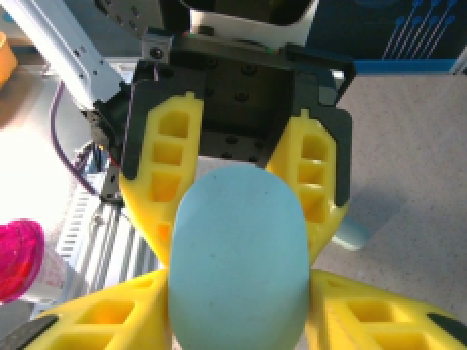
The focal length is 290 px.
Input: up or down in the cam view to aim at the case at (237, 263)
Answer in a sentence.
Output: In the gripper's camera frame, the direction toward the case at (237, 263) is up.
